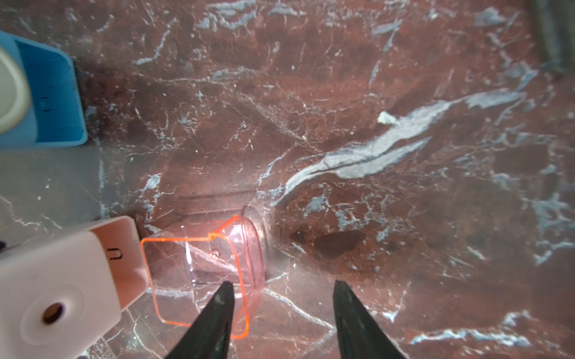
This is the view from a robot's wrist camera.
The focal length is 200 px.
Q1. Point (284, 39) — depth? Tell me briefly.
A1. Maybe 10.7cm.

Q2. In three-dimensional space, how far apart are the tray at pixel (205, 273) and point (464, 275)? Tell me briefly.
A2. They're about 15.8cm apart.

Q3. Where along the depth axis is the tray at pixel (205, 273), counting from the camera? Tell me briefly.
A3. I'd estimate 14.4cm.

